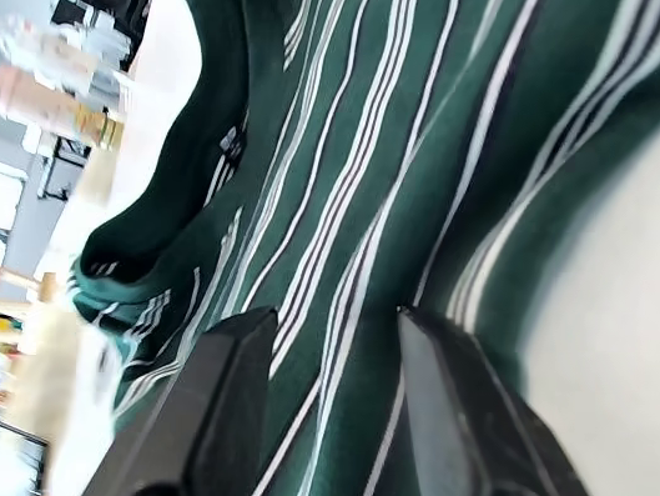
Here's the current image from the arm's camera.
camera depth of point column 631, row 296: 8.9 centimeters.
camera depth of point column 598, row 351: 9.0 centimeters.
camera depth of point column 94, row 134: 65.2 centimeters.
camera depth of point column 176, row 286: 23.4 centimeters.
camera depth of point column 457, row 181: 10.4 centimeters.
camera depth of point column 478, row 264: 10.0 centimeters.
